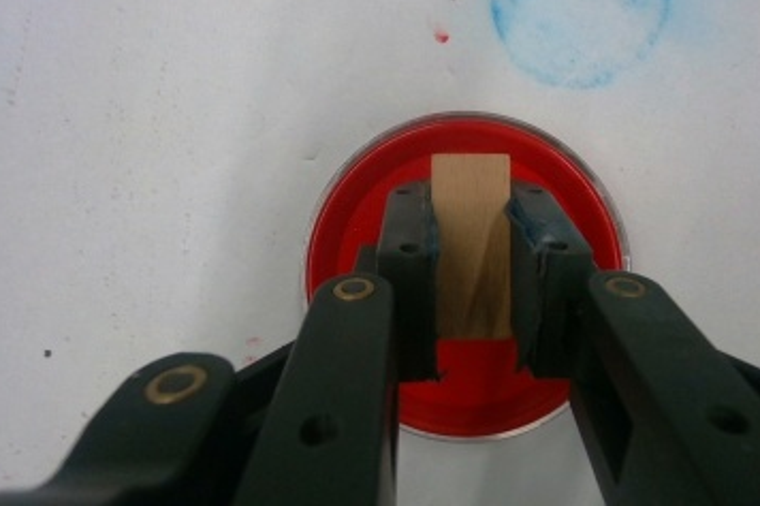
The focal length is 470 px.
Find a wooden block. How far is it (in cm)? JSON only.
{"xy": [470, 176], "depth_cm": 9.4}
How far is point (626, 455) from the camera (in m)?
0.060
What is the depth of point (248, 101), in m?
0.131
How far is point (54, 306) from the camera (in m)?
0.138
